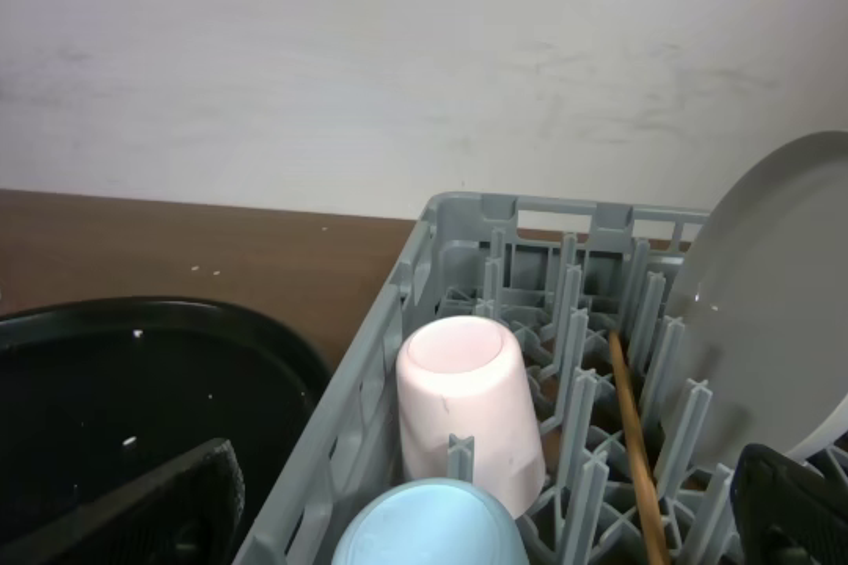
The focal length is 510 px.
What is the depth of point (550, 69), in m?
0.539
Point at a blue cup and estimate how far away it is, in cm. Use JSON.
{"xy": [437, 523], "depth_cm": 15.5}
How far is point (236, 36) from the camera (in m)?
0.554
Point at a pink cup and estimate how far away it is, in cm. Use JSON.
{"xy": [460, 368], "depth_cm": 22.2}
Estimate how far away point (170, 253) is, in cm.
53.8
